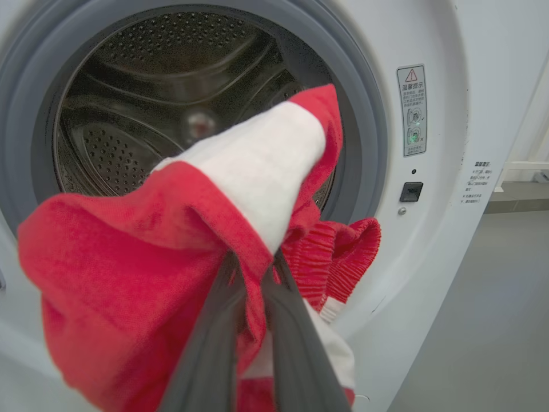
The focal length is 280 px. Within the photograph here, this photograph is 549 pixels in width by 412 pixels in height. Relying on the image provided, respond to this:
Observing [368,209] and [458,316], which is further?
[458,316]

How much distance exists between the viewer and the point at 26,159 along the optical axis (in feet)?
0.595

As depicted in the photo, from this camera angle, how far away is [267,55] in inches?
17.72

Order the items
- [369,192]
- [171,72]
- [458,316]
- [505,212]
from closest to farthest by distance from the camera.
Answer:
[369,192], [171,72], [458,316], [505,212]

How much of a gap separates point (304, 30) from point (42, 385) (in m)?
0.393

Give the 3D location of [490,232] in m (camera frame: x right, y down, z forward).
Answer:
(0.824, 0.099, 1.096)

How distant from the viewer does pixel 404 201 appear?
0.292m

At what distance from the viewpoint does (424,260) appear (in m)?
0.316

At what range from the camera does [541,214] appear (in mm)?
1241

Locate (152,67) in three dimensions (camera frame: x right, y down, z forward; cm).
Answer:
(-19.3, -21.9, 42.5)

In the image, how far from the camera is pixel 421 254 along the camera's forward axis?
313mm

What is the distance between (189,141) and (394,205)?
1.184ft

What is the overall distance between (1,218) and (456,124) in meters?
0.378

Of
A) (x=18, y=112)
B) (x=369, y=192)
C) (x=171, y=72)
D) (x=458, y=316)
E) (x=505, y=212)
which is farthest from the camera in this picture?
(x=505, y=212)

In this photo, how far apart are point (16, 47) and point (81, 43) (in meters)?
0.037

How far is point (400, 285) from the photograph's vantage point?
326mm

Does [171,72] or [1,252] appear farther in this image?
[171,72]

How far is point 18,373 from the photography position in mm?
243

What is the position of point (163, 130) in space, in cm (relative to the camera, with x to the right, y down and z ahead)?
(-19.3, -13.1, 47.5)

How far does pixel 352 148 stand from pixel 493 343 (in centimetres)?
70.1

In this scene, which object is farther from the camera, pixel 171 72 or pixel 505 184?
pixel 505 184

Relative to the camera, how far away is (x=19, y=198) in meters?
0.191

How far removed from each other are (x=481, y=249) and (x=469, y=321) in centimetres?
38.3
